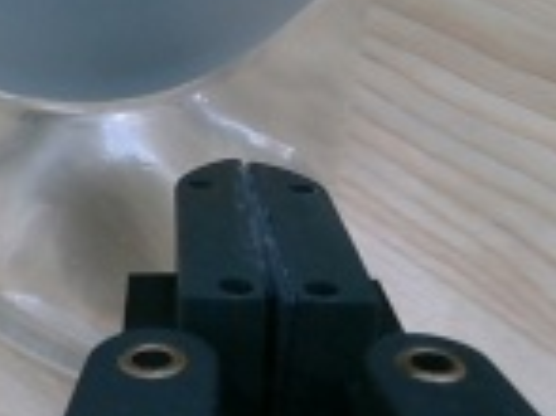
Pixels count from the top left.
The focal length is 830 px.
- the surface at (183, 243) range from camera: 9.0 cm
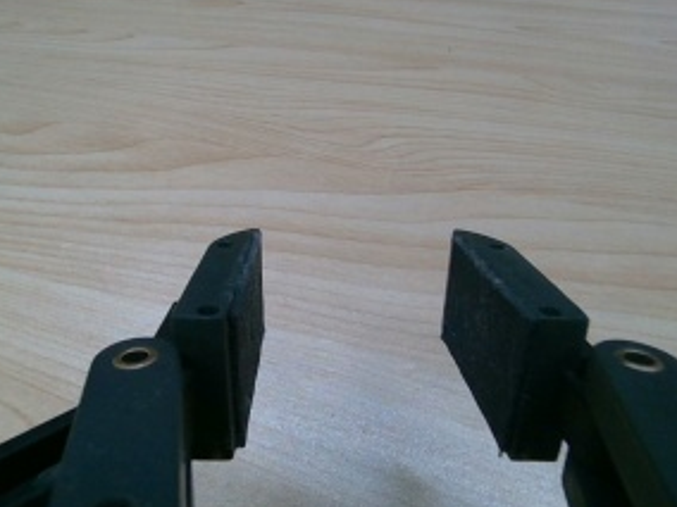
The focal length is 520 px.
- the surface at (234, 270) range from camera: 8.7 cm
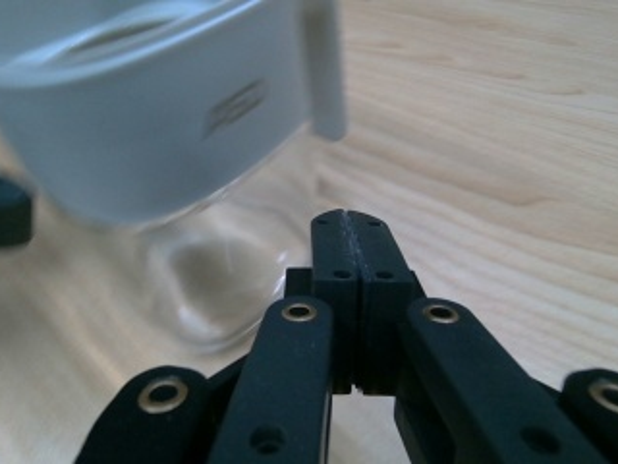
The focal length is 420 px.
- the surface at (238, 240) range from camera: 18.3 cm
